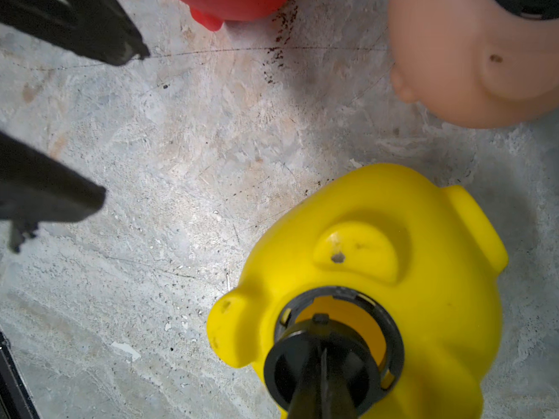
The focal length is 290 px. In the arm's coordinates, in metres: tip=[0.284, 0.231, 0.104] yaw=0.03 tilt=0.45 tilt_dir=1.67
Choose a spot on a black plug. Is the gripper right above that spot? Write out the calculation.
Black plug: at (285, 376)
Where the gripper would land: (322, 283)
Offset right in the picture ≈ -0.010 m
Offset up in the picture ≈ -0.002 m
Picture right, in the arm's axes = (cos(yaw), sin(yaw)) = (cos(0.03), sin(0.03)) = (1.000, 0.030)
Picture up, in the arm's axes = (-sin(yaw), cos(yaw)) = (-0.030, 1.000)
Move = offset right × picture right + offset up × picture up = -0.010 × (1.000, 0.030) + (-0.002) × (-0.030, 1.000) = (-0.010, -0.002) m
Target = tip + move = (0.284, 0.231) + (-0.010, -0.002) = (0.274, 0.229) m
Distance to move = √((-0.010)² + (-0.002)²) = 0.010 m
Lined up (within 0.02 m)? 0.010 < 0.02, so yes
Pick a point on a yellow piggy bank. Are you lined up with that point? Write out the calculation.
Yellow piggy bank: at (439, 307)
Where the gripper would land: (322, 283)
Offset right in the picture ≈ 0.042 m
Offset up in the picture ≈ 0.019 m (as if seen from straight overhead; perspective puts the point's pixel below the landing spot)
Picture right, in the arm's axes = (cos(yaw), sin(yaw)) = (cos(0.03), sin(0.03)) = (1.000, 0.030)
Picture up, in the arm's axes = (-sin(yaw), cos(yaw)) = (-0.030, 1.000)
Move = offset right × picture right + offset up × picture up = 0.042 × (1.000, 0.030) + 0.019 × (-0.030, 1.000) = (0.041, 0.020) m
Target = tip + move = (0.284, 0.231) + (0.041, 0.020) = (0.325, 0.251) m
Distance to move = √(0.041² + 0.020²) = 0.046 m
Lined up (within 0.02 m)? 0.046 ≥ 0.02, so no
